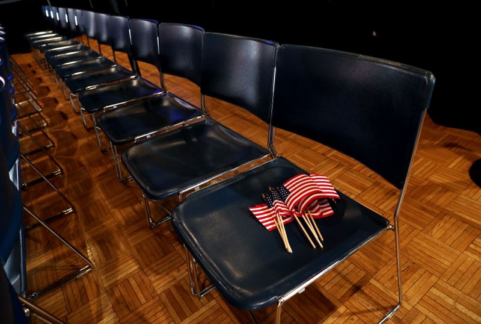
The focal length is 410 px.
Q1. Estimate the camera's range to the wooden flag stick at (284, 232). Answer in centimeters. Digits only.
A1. 89.4

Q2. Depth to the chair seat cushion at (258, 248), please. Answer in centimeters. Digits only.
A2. 87.8

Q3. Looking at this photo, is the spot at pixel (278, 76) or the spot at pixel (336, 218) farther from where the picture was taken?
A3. spot at pixel (278, 76)

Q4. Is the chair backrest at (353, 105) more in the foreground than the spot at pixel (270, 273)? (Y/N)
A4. N

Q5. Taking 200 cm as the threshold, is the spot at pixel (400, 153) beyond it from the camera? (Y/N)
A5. N

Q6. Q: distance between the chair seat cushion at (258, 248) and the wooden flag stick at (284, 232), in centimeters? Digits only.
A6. 6.6

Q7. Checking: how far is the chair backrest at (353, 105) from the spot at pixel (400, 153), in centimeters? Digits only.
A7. 15.8

